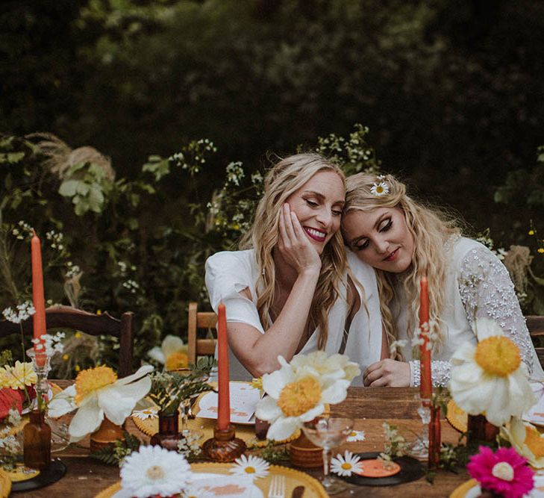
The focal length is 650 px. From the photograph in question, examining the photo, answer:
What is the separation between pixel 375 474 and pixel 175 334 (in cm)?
233

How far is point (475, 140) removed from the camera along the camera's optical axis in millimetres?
5156

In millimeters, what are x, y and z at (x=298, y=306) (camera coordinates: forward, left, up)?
(2285, -95, -203)

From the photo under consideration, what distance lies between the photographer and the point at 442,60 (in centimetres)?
545

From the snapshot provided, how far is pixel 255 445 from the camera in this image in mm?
1492

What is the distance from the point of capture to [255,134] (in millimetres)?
5625

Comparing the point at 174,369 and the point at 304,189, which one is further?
the point at 174,369

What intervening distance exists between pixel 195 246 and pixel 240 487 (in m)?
2.31

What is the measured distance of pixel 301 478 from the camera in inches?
51.3

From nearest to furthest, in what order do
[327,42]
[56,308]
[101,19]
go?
[56,308], [101,19], [327,42]

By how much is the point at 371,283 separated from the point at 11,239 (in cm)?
202

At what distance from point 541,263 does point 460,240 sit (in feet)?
2.60

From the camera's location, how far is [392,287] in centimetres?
263

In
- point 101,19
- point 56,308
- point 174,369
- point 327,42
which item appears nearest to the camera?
point 56,308

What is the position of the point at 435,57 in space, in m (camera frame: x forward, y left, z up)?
(5.50, -1.39, 1.62)

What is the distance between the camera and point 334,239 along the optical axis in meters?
2.53

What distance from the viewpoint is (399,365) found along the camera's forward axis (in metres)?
2.28

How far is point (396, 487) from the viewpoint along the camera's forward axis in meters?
1.27

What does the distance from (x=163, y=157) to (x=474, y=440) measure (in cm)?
457

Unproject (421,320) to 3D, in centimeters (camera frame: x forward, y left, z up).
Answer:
(126, -29, -14)

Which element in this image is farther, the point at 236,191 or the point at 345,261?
the point at 236,191

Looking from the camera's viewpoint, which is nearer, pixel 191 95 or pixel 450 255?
pixel 450 255

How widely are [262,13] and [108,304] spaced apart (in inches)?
152
